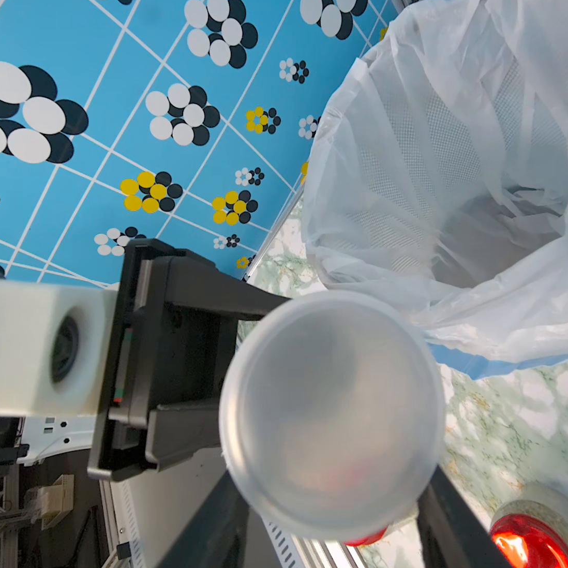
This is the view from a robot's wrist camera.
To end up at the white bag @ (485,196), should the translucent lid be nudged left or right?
right
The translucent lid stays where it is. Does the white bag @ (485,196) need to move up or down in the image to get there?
down
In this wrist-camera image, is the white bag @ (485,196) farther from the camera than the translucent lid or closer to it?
farther
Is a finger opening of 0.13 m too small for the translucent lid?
no
